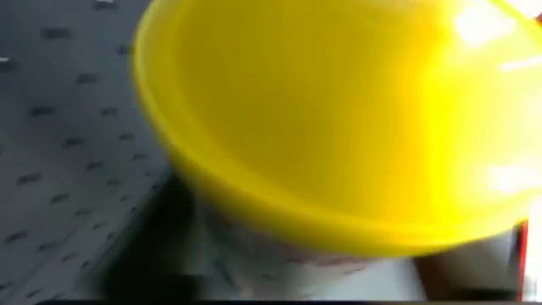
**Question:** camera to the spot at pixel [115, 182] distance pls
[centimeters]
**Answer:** Approximately 19.9 centimeters.

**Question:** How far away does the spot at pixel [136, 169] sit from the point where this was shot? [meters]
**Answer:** Approximately 0.213 meters.

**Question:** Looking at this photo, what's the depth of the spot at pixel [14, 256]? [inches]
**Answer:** Maybe 6.2 inches.

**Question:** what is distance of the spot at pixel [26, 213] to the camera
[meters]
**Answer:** Estimated at 0.150 meters.

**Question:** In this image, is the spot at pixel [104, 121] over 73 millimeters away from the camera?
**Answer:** Yes

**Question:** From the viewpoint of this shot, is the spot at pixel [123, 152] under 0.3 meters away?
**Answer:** Yes

